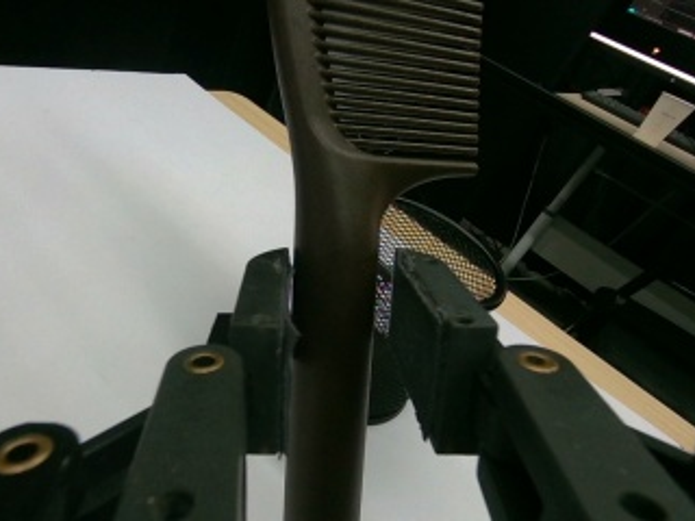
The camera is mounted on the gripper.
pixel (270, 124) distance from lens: 23.1 in
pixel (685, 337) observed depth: 44.7 in
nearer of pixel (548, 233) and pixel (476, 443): Pixel (476, 443)
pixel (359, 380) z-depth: 3.6 in
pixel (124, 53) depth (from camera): 40.1 in
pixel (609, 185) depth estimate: 65.4 in
